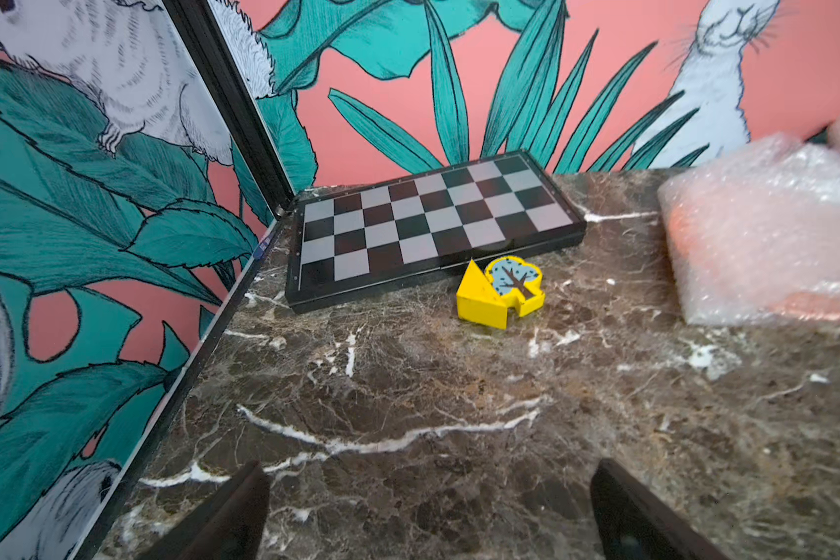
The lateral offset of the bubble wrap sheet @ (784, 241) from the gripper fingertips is twenty-seven centimetres right.
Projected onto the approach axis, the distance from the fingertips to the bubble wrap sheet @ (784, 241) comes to seventeen centimetres.
